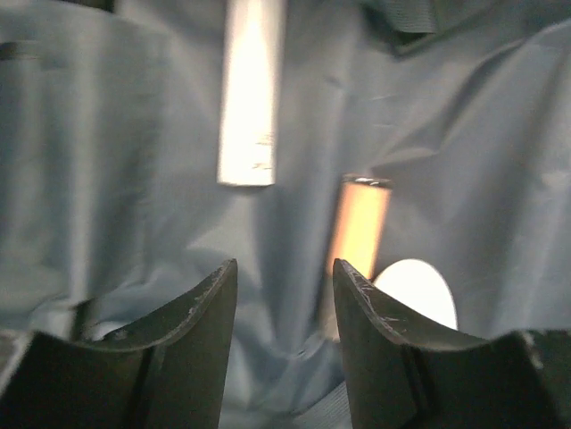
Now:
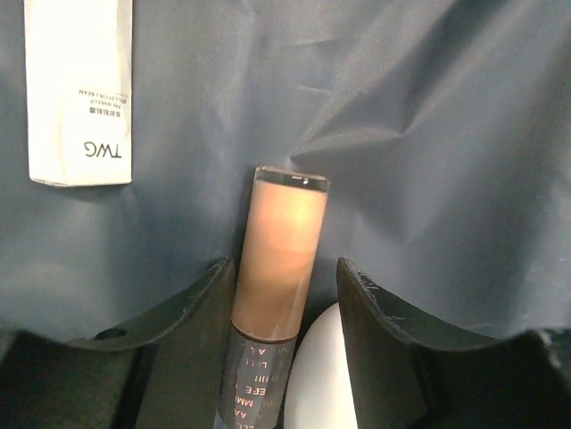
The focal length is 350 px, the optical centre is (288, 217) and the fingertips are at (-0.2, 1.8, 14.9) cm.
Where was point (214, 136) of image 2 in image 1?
[321, 156]
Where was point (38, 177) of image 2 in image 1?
[224, 180]
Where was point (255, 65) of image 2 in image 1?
[347, 114]
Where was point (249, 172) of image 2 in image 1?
[342, 177]
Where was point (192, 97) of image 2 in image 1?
[308, 134]
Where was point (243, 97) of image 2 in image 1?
[338, 133]
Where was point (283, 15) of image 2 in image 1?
[365, 84]
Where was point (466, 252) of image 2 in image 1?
[478, 228]
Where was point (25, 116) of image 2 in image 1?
[220, 146]
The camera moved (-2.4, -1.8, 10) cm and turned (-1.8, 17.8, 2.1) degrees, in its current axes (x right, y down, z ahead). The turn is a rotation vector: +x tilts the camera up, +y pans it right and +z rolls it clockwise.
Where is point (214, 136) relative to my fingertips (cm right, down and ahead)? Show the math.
Match in image 1: (321, 156)
Lens distortion: small
Without the rotation = (321, 156) rotated by (1.8, -17.8, -2.1) degrees = (208, 144)
Shift in y = 144 - 136 = 8 px, too small to triangulate
Depth ≈ 14.8 cm
Right of the camera = (x - centre x) · depth / focal length = (214 - 288) · 14.8 / 350 = -3.1 cm
Down from the camera = (y - centre y) · depth / focal length = (136 - 217) · 14.8 / 350 = -3.4 cm
Offset = (right, down, depth) - fingertips = (-3.1, -3.4, 14.8) - (-0.2, 1.8, 14.9) = (-2.9, -5.2, -0.1) cm
Between the fingers? no
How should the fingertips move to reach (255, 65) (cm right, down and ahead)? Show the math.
Match in image 1: (347, 114)
Lens distortion: small
Without the rotation = (347, 114) rotated by (1.8, -17.8, -2.1) degrees = (233, 102)
Shift in y = 102 - 65 = 37 px
Pixels from centre = 102 - 217 = -115 px
Depth = (focal length · move down - pixels from centre · move ahead) / shift = (350 · (-1.8) - (-115) · 10) / 37 = (-630 - (-1150)) / 37 = 520 / 37 = 14.1 cm
Right of the camera = (x - centre x) · depth / focal length = (255 - 288) · 14.1 / 350 = -1.3 cm
Down from the camera = (y - centre y) · depth / focal length = (65 - 217) · 14.1 / 350 = -6.1 cm
Offset = (right, down, depth) - fingertips = (-1.3, -6.1, 14.1) - (-0.2, 1.8, 14.9) = (-1.1, -7.9, -0.8) cm
Between the fingers? no
